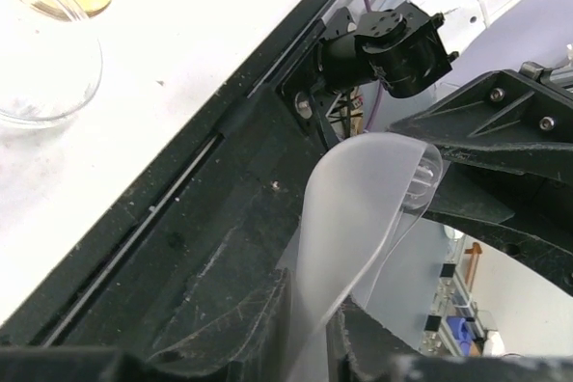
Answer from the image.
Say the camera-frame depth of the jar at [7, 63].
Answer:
Depth: 0.260 m.
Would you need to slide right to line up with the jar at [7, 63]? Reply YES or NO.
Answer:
NO
